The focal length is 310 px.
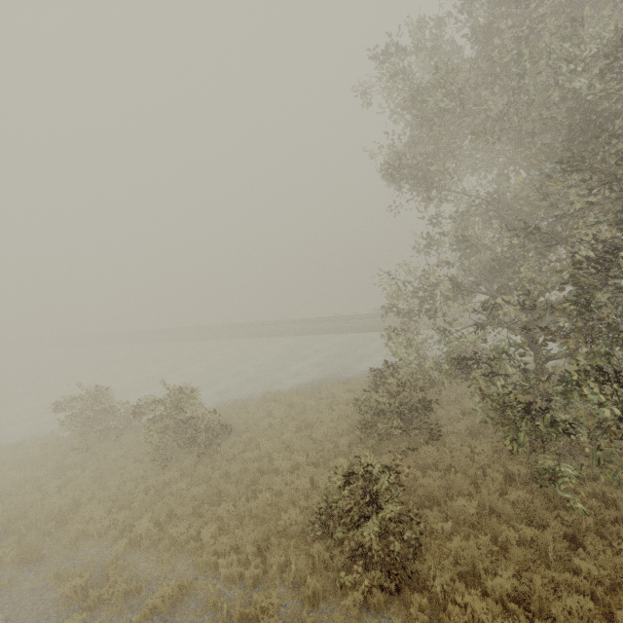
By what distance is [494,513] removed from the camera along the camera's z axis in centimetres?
869

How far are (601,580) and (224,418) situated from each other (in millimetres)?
13766

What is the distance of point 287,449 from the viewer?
40.2 ft

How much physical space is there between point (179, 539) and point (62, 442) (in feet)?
35.3

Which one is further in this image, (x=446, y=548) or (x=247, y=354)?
(x=247, y=354)

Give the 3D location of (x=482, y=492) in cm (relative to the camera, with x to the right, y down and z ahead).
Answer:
(482, 510, 880)

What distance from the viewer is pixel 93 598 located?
24.7ft

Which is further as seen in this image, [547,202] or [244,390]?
[244,390]

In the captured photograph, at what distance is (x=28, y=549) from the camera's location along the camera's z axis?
9023mm

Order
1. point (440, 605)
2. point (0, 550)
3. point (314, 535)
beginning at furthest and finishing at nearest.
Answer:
point (0, 550) > point (314, 535) > point (440, 605)

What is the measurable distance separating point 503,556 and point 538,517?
59.5 inches

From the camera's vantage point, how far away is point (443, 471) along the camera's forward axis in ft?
32.8

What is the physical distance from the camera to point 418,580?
716cm

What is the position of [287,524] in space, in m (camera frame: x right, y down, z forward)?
(-0.68, 6.05, 8.87)

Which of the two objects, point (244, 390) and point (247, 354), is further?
point (247, 354)

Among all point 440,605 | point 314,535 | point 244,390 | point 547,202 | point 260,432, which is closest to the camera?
point 440,605

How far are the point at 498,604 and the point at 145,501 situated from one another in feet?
34.3

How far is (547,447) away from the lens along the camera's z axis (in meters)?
10.5

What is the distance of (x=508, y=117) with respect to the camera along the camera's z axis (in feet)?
27.5
